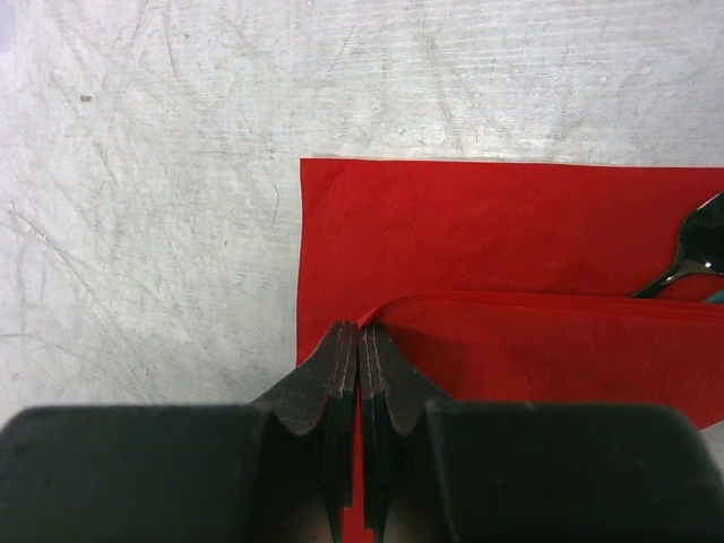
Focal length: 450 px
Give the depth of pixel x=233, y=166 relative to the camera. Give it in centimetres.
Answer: About 22.2 cm.
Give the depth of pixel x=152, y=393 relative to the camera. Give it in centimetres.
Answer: About 27.3 cm.
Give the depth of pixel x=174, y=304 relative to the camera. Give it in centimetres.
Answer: About 25.4 cm.
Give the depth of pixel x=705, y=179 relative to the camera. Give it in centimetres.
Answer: About 13.5 cm.
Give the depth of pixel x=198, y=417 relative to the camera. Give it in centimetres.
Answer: About 3.2 cm.
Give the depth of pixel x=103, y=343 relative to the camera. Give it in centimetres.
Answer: About 29.1 cm.
